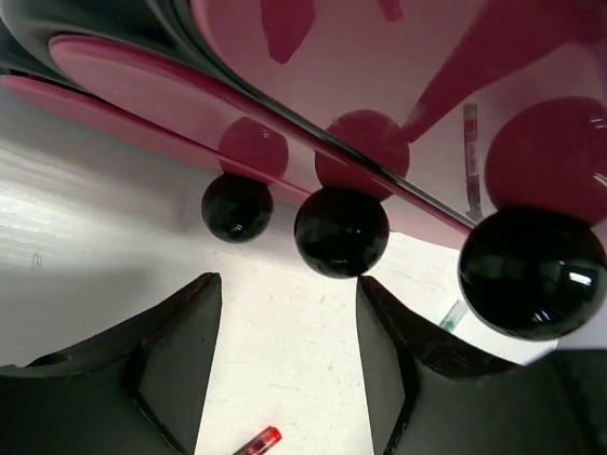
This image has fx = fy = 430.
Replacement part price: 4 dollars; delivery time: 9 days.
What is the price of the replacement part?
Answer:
The replacement part costs 4 dollars.
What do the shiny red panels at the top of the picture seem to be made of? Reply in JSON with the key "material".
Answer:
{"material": "plastic or painted metal"}
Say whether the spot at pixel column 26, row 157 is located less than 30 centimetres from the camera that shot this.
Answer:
yes
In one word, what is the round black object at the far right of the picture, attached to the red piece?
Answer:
Knob
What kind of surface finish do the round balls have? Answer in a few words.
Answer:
Smooth, glossy and reflective
